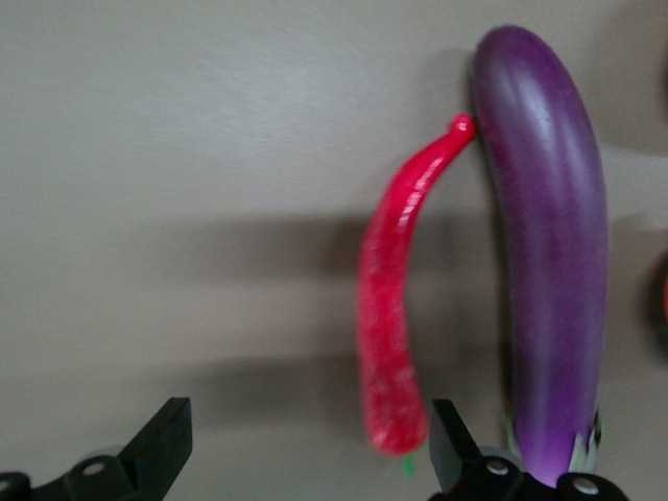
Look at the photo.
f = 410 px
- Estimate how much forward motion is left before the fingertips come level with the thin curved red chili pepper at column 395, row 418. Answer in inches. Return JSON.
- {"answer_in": 1.1}
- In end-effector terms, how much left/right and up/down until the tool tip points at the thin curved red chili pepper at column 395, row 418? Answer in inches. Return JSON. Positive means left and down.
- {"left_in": -1.5, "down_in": 0.8}
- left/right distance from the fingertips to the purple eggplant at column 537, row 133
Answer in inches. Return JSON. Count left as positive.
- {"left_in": -3.5}
